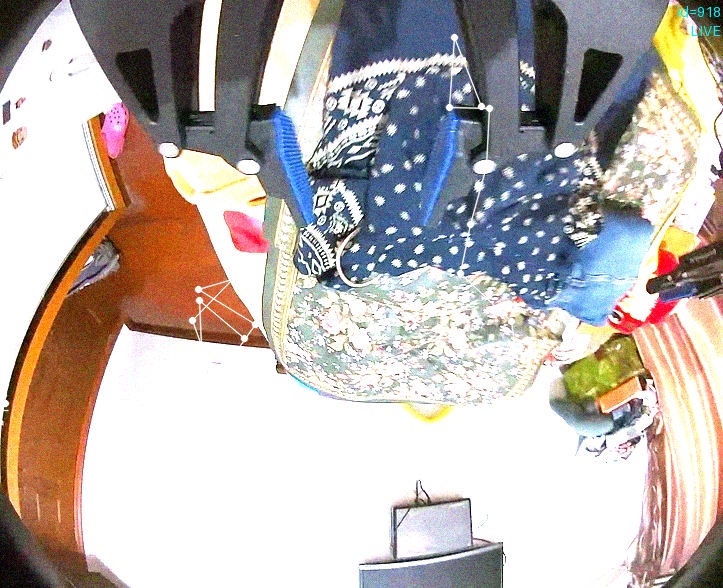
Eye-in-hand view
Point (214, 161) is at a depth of 287 mm.
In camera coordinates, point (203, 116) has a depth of 60 mm.
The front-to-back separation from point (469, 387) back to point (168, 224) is 257 mm.
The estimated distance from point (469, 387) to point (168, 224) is 1317 mm.
